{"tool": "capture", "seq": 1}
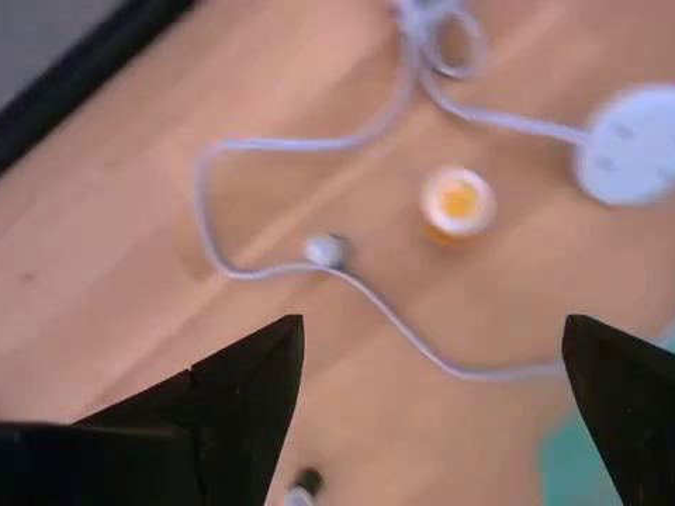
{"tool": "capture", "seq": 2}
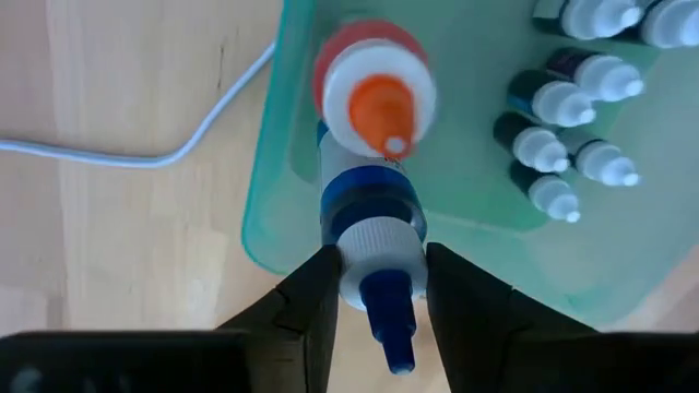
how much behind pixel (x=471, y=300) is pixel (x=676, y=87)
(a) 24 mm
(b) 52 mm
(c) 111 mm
c
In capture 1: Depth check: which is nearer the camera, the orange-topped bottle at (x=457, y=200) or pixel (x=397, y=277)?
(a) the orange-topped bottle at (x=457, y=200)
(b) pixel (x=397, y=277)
a
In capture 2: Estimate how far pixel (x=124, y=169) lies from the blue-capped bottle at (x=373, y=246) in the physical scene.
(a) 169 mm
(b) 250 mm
a
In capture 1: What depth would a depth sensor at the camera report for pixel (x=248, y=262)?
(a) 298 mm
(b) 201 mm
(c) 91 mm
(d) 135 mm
a
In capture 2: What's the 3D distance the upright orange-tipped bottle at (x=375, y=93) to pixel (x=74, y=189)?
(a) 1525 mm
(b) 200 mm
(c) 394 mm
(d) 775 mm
b
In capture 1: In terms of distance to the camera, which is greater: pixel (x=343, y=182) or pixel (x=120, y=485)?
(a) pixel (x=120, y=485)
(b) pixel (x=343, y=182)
b
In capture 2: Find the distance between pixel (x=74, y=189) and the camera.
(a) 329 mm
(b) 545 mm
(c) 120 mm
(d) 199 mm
d
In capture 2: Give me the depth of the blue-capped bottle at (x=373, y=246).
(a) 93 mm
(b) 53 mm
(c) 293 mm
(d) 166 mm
a
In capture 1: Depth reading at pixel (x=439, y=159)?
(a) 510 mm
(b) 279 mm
b
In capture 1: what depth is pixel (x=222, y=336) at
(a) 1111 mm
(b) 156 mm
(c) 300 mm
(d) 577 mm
c
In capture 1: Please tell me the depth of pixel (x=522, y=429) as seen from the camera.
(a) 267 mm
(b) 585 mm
a
